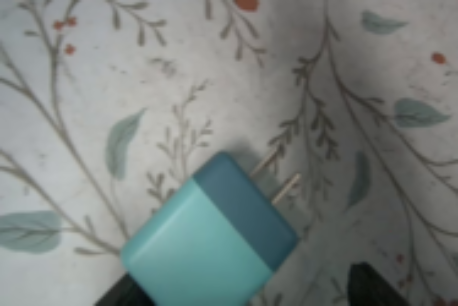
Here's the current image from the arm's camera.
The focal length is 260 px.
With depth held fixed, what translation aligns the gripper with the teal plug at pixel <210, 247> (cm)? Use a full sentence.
Move 1.5 cm to the left and 2.5 cm up to align with the teal plug at pixel <210, 247>.
